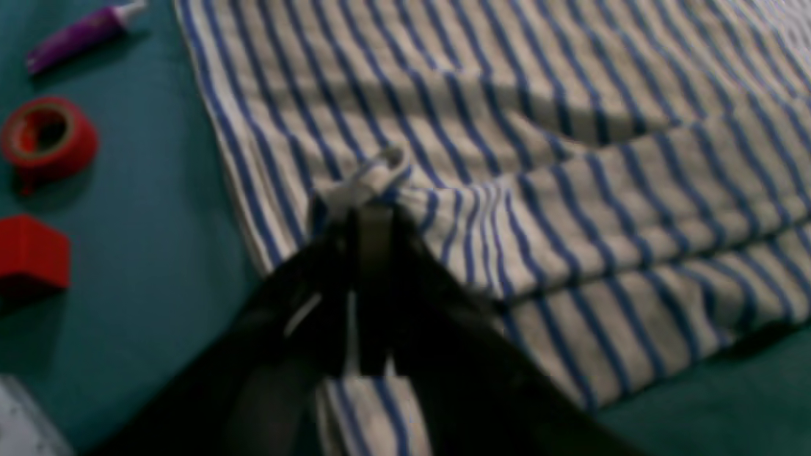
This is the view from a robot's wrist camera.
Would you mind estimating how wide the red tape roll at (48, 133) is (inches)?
1.9 in

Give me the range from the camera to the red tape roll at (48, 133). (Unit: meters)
0.247 m

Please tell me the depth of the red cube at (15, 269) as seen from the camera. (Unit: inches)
7.4 in

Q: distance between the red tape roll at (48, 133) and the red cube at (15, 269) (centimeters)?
10.8 cm

